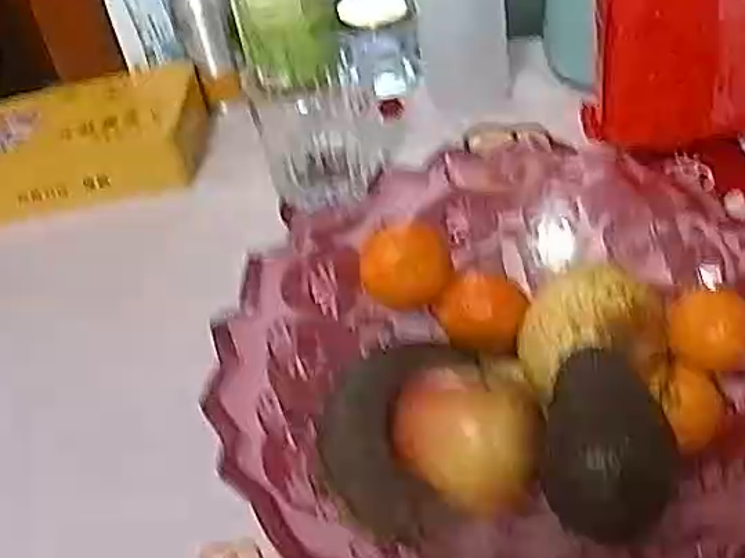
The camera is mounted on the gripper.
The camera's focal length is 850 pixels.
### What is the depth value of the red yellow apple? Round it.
33 cm.

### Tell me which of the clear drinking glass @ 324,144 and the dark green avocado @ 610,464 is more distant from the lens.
The clear drinking glass.

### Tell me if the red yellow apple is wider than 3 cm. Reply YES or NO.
YES.

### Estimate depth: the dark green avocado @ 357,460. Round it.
34 cm.

